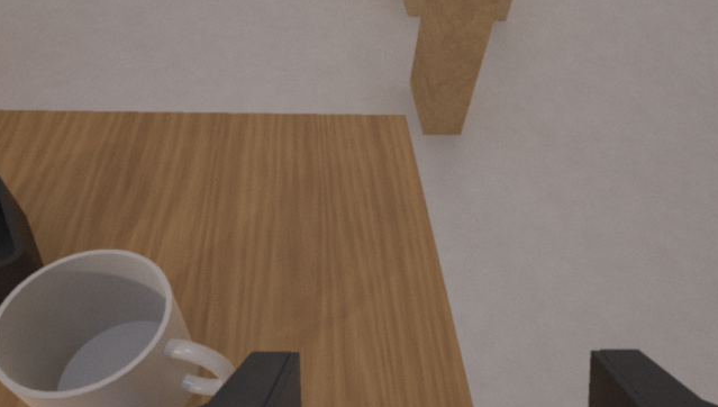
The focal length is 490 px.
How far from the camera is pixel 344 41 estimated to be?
2232 mm

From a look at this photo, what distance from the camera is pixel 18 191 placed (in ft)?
1.47

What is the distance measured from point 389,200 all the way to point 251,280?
0.484 feet

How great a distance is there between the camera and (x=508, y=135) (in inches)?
74.16

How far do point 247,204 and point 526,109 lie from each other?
5.858 ft

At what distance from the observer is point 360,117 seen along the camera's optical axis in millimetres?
549

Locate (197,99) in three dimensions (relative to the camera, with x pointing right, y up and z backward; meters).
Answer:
(-0.598, 0.388, -1.881)

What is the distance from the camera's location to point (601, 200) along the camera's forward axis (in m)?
1.69

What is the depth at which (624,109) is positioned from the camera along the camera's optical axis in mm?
2060

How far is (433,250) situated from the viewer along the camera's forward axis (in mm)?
436

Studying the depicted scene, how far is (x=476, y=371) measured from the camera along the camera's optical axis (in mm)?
1253

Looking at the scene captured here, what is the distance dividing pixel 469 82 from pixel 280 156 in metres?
1.32

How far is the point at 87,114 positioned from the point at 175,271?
22.4cm

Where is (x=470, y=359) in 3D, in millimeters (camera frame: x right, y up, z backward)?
(291, -406, -1274)

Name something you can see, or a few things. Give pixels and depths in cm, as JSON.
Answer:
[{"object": "mug", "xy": [96, 338], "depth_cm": 36.2}]
